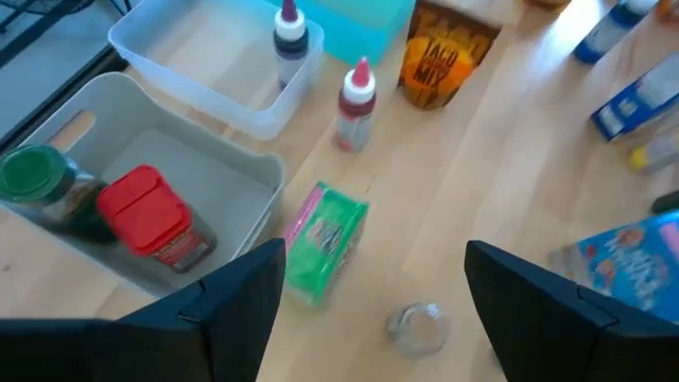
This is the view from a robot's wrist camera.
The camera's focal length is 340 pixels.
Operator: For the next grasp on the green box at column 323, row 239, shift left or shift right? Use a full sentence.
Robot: With the gripper as reference, the green box at column 323, row 239 sits to the left.
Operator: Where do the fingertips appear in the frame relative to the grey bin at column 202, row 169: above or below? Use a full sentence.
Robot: In the frame, the fingertips are below the grey bin at column 202, row 169.
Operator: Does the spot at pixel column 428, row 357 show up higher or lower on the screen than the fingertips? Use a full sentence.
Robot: The spot at pixel column 428, row 357 is lower in the 2D image.
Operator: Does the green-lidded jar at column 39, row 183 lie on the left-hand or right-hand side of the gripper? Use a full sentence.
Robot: Measured against the claw, the green-lidded jar at column 39, row 183 lies left.
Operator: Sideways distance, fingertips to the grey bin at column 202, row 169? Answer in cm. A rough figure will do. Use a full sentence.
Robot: The left/right gap between the gripper fingers and the grey bin at column 202, row 169 measures 16 centimetres left.
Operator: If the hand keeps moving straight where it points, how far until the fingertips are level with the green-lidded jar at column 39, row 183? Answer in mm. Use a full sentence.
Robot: The green-lidded jar at column 39, row 183 lies ahead of the gripper tips, along the gripper axis, by 117 millimetres.
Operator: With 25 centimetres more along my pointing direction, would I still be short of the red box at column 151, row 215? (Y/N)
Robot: N
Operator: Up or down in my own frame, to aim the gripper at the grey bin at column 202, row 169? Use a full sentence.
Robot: In the gripper's own frame, pointing straight at the grey bin at column 202, row 169 requires the gripper to move down.
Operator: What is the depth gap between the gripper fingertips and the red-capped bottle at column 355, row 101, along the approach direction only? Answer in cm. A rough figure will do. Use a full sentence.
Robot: The forward distance from the fingertips along the gripper's pointing direction to the red-capped bottle at column 355, row 101 is 22 centimetres.
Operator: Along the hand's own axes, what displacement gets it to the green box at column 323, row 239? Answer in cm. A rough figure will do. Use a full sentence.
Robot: Using the gripper's own axes, the move from the fingertips to the green box at column 323, row 239 is 2 centimetres left, 4 centimetres down and 9 centimetres forward.
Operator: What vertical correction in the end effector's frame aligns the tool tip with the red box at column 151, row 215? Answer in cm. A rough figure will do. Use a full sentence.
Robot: In the gripper frame, the vertical correction needed to align with the red box at column 151, row 215 is 5 centimetres down.
